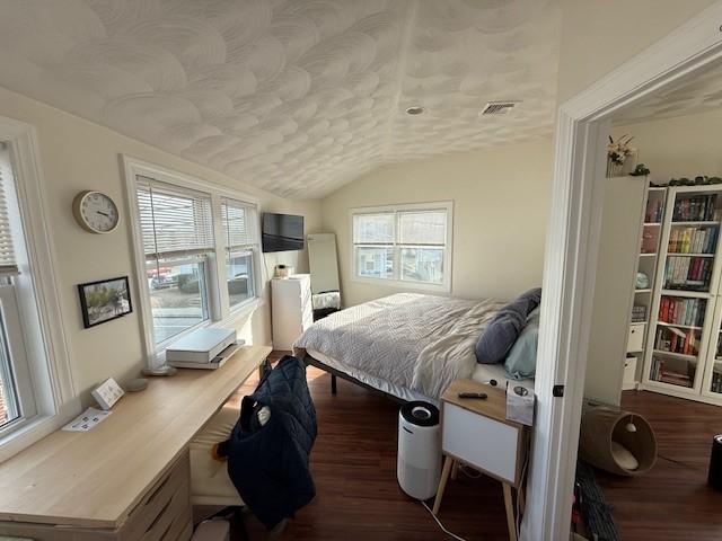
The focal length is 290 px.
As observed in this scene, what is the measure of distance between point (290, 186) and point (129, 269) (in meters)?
2.19

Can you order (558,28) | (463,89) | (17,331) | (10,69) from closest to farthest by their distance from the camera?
(10,69) < (17,331) < (558,28) < (463,89)

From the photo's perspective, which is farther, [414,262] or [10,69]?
[414,262]

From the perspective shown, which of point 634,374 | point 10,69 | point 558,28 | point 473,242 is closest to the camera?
point 10,69

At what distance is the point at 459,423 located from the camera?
1490 mm

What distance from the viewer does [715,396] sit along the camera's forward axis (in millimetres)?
2471

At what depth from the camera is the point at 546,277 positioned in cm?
127

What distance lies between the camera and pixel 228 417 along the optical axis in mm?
1720

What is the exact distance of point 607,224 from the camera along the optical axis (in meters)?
1.96

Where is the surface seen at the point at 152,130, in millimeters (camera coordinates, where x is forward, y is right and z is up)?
(1681, -1221, 824)

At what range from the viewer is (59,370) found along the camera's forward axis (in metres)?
1.29

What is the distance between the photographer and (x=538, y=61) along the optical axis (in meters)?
1.73

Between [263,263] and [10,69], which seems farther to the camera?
[263,263]

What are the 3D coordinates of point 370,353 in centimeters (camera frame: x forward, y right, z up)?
(225, 8, -65)

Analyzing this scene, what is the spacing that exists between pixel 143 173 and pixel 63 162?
0.47 m

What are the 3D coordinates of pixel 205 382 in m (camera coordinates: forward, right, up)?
(1.72, -0.93, -0.67)

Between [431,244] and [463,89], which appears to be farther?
[431,244]

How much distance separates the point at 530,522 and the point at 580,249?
1301 mm

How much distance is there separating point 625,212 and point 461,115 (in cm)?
145

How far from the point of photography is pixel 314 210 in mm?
4711

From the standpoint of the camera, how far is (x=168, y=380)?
1.75 meters

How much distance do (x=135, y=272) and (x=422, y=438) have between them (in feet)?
6.40

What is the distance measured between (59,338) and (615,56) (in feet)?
7.81
